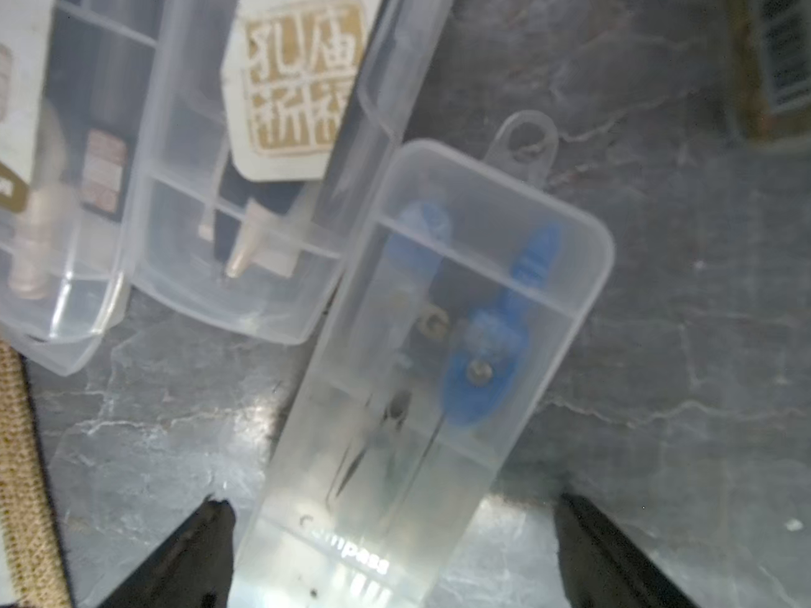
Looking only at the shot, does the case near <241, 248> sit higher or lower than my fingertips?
higher

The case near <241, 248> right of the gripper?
nope

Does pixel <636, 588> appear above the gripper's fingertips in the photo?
nope

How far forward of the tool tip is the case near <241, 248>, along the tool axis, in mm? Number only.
16

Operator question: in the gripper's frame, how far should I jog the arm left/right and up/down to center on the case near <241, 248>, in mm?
left by 32, then up by 56

